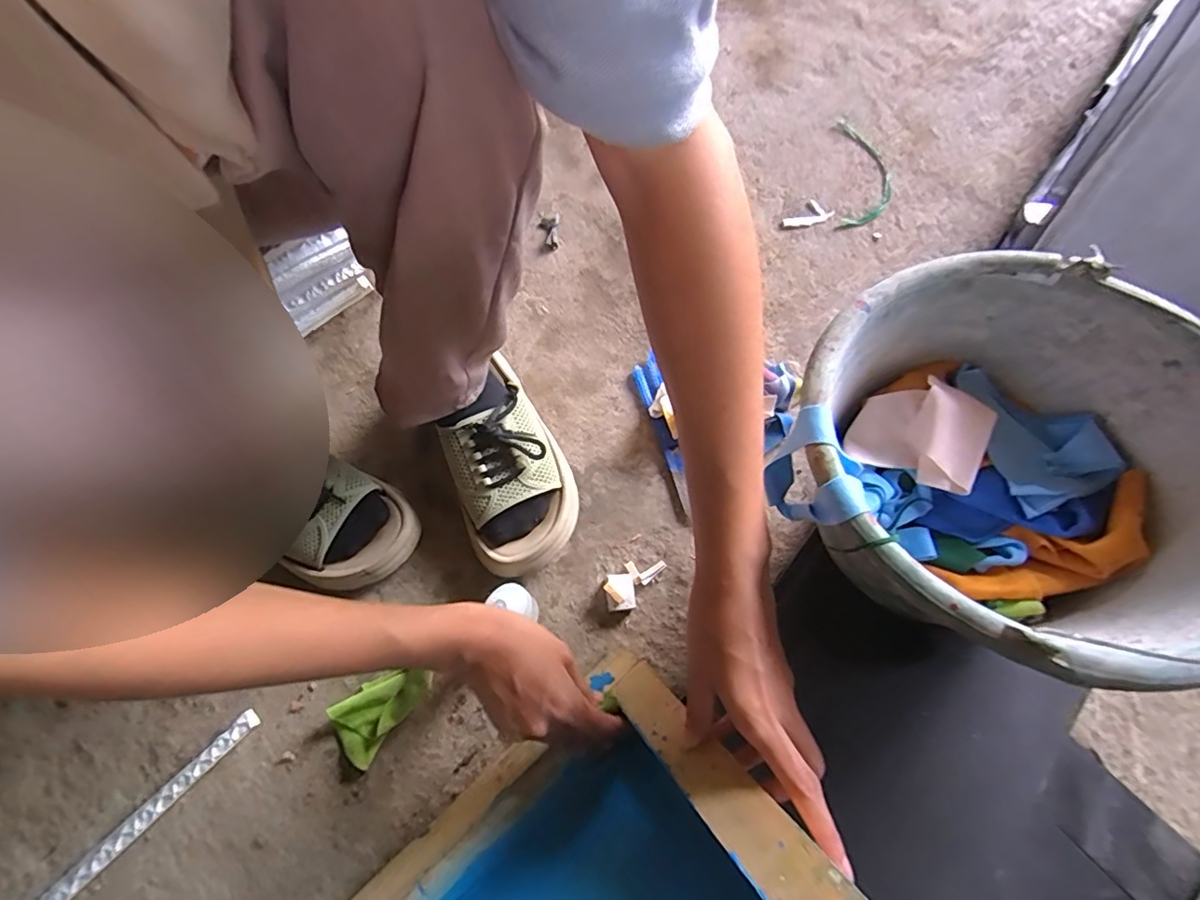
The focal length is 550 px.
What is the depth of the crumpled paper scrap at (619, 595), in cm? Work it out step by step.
Endpoints: (619, 573), (619, 612)
Actual span ~ 3.5 cm
Span in pixels = 612 - 573 = 39 px
Distance = focal length * actual span / span in pixels = 550 * 3.5 / 39 = 49.4 cm
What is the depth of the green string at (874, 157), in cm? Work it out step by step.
Endpoints: (843, 119), (848, 229)
Actual span ~ 13.1 cm
Span in pixels = sqrt((848 - 843)**2 + (229 - 119)**2) = 110 px
Distance = focal length * actual span / span in pixels = 550 * 13.1 / 110 = 65.5 cm
